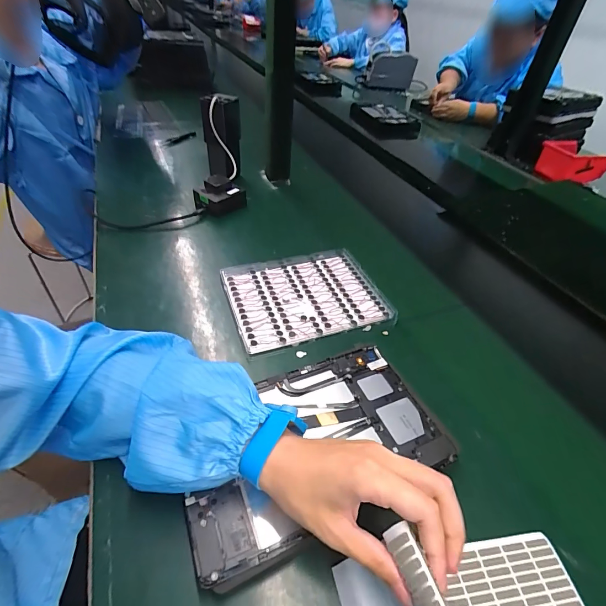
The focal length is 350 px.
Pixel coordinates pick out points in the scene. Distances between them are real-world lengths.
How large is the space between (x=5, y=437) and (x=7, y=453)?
0.021 metres

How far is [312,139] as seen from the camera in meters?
1.121

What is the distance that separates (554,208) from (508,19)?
72.2 cm

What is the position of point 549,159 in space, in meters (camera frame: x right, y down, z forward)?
(0.619, -0.360, 0.890)

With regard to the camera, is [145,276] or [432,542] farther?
[145,276]

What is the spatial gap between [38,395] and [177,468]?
134 mm

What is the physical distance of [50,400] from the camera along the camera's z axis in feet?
1.030

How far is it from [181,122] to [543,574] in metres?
1.153

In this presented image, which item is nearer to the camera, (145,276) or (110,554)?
(110,554)

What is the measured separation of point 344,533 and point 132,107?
1.310m

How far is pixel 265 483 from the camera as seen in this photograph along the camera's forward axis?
26.6 centimetres

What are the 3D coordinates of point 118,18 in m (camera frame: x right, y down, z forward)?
(-0.386, -0.595, 0.741)

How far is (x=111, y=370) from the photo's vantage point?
0.321 meters

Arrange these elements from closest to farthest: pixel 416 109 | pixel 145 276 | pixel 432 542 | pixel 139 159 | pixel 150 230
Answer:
1. pixel 432 542
2. pixel 145 276
3. pixel 150 230
4. pixel 139 159
5. pixel 416 109

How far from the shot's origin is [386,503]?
0.733ft

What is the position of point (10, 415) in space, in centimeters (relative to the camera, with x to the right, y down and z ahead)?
(-23.7, 9.2, 28.8)

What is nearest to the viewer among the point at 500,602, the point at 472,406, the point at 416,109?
the point at 500,602

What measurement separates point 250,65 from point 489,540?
80.26 inches

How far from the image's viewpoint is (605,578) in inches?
11.63

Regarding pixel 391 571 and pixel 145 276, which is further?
pixel 145 276

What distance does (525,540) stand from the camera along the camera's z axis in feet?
1.004

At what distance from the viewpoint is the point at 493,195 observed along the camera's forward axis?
78.7 cm

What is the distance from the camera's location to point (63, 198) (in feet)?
2.860
